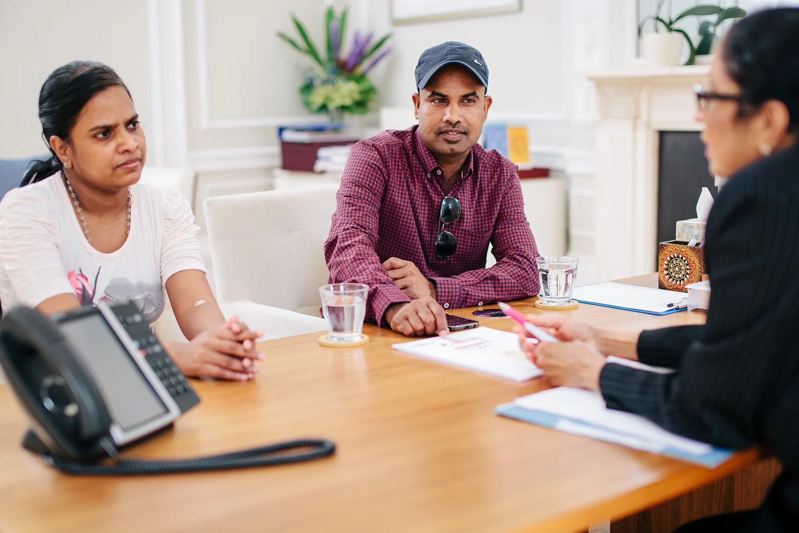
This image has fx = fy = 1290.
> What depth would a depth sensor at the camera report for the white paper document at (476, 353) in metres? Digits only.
2.08
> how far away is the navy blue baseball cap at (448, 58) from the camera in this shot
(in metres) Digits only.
2.63
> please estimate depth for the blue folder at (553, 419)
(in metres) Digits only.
1.80
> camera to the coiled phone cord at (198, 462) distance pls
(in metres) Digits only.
1.69
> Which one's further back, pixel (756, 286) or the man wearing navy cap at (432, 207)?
man wearing navy cap at (432, 207)
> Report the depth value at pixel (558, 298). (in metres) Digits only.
2.41
